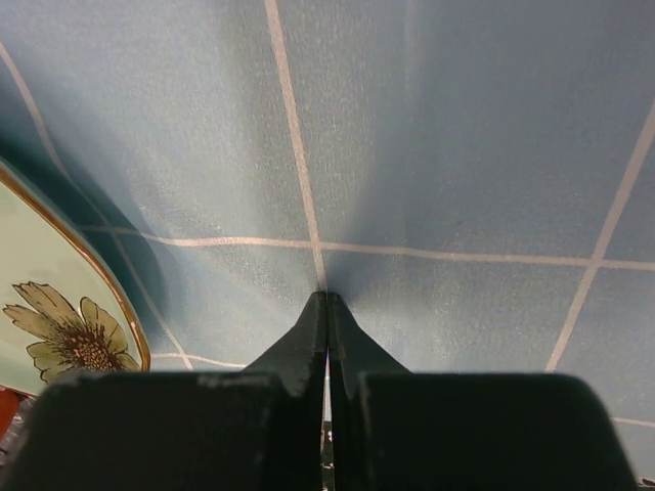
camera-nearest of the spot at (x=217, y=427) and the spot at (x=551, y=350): spot at (x=217, y=427)
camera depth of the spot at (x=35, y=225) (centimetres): 14.3
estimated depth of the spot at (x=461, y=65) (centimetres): 8.8
